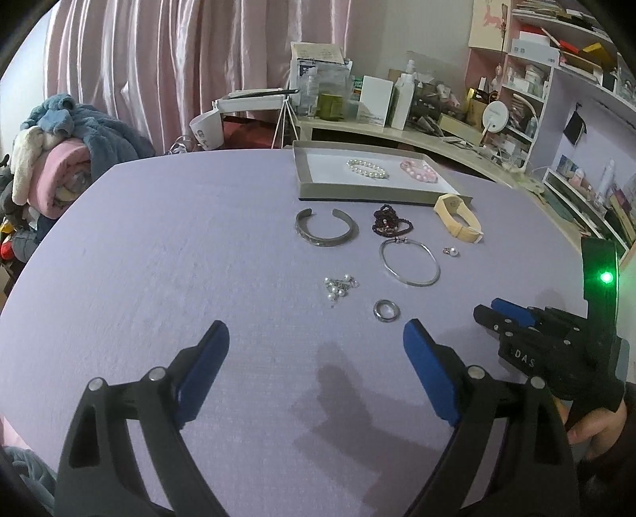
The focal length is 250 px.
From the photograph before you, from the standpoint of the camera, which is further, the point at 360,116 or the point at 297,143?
the point at 360,116

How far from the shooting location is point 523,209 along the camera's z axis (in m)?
0.443

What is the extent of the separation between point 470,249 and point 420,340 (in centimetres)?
26.2

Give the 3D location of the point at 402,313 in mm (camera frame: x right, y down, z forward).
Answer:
(78, 48, 209)

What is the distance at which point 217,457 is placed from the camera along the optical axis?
0.110 m

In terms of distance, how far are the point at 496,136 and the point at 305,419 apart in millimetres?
1291

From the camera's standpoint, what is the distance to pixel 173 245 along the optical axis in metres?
0.242

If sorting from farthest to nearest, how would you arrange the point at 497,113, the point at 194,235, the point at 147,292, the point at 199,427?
the point at 497,113, the point at 194,235, the point at 147,292, the point at 199,427

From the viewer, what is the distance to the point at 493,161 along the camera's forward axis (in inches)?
30.46

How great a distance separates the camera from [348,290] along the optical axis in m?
0.223

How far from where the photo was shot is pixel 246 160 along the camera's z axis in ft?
1.363

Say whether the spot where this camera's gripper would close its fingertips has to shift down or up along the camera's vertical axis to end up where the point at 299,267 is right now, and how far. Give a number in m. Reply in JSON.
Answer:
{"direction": "up", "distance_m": 0.028}

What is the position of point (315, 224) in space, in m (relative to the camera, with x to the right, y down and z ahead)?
(-0.002, -0.043, 0.289)

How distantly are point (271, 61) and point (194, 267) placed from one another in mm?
1028

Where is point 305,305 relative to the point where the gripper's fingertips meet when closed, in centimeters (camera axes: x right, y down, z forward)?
(-1.0, 0.4, 7.6)

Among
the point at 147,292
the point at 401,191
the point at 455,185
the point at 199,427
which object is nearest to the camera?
the point at 199,427

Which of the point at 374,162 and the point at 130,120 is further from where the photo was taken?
the point at 130,120

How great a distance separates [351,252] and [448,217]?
0.163 metres

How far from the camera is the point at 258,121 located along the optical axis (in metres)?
0.813

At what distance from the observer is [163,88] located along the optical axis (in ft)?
2.311

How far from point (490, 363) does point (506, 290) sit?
11.7cm

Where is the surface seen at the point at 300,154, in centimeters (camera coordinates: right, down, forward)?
(-3.1, -20.4, 44.3)

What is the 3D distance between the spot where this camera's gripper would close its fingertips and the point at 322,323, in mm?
68

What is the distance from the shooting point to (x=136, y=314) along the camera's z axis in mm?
176

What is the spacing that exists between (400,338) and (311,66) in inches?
35.87

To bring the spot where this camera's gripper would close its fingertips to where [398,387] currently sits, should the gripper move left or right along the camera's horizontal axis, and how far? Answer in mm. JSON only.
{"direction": "right", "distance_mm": 62}

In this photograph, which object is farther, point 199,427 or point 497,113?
point 497,113
